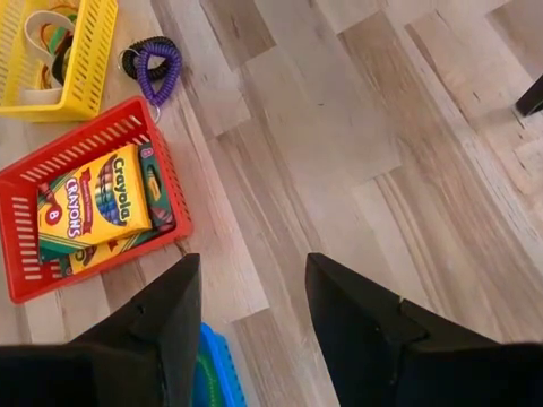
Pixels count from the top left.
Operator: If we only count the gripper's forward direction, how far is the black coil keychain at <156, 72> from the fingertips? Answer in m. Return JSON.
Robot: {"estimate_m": 0.259}
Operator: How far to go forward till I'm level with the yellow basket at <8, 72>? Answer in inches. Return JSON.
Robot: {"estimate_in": 11.4}
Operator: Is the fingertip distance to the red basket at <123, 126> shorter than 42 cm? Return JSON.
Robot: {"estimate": true}
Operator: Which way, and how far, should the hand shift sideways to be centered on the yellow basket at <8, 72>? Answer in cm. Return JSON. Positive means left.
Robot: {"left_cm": 22.9}
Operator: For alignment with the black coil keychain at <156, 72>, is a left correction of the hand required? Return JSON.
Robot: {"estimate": true}
